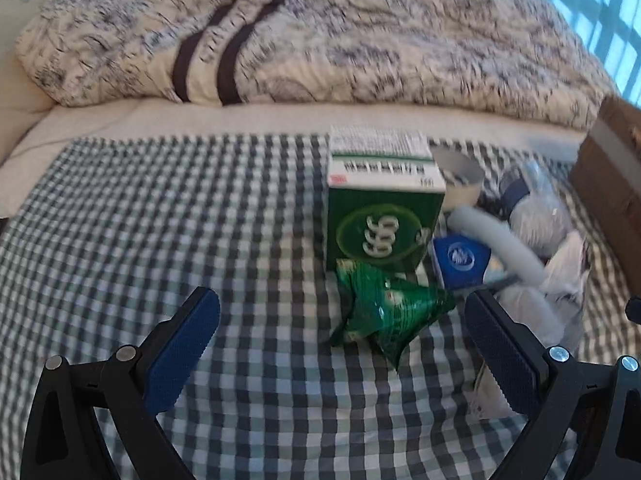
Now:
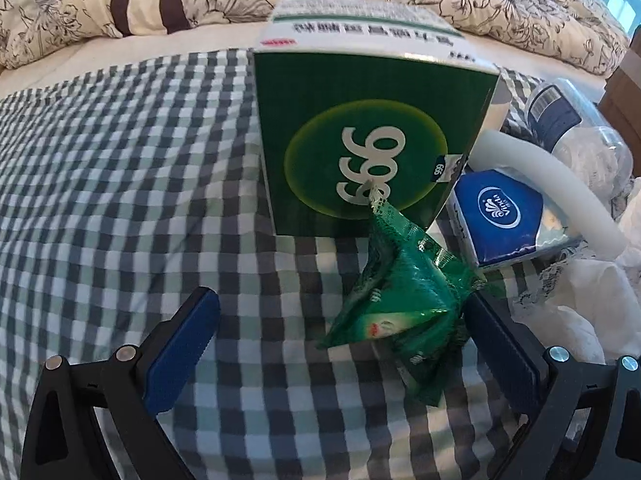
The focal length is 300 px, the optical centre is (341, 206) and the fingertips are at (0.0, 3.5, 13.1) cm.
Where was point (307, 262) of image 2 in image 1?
[343, 286]
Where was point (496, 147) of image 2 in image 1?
[462, 218]
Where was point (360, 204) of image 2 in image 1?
[374, 255]
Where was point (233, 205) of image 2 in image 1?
[298, 253]
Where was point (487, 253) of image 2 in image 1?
[450, 284]
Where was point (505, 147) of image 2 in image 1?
[468, 218]
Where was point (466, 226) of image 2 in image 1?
[439, 267]
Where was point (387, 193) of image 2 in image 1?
[390, 249]
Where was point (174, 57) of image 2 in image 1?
[238, 136]
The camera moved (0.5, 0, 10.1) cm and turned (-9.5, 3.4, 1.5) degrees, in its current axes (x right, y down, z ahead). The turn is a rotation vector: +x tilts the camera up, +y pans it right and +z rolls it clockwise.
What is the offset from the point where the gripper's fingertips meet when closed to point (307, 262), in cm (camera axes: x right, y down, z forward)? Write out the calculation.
In image 1: (343, 286)
Lens distortion: too large to triangulate
Depth by eye ≈ 13.2 cm
Right of the camera = (x − centre x) × depth / focal length = (307 − 341) × 13.2 / 300 = -1.5 cm
Down from the camera = (y − centre y) × depth / focal length = (262 − 206) × 13.2 / 300 = 2.5 cm
From the fingertips = (right, down, depth) − fingertips = (-1.5, 2.5, 13.2) − (0.0, 3.5, 13.1) = (-1.5, -1.0, 0.1) cm
Between the fingers? yes
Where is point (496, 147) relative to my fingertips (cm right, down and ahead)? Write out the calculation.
In image 1: (462, 218)
Lens distortion: too large to triangulate
Depth by eye ≈ 15.1 cm
Right of the camera ≈ 8.8 cm
Down from the camera ≈ -3.3 cm
From the fingertips = (right, down, depth) − fingertips = (8.8, -3.3, 15.1) − (0.0, 3.5, 13.1) = (8.8, -6.8, 2.0) cm
Between the fingers? no
